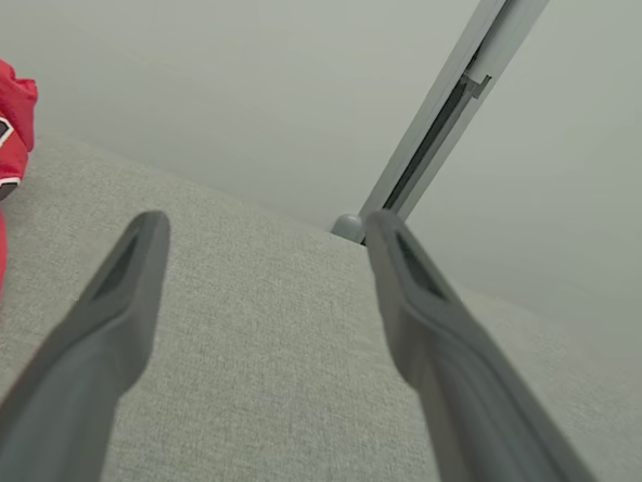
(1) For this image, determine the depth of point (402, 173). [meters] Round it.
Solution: 0.80 m
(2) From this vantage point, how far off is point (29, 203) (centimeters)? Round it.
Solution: 32 cm
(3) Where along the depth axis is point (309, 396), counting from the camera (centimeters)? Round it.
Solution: 29 cm
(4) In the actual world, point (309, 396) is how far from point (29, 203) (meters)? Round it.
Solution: 0.21 m
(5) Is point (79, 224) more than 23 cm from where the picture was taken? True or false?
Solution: true
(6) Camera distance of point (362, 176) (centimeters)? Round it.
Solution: 77 cm
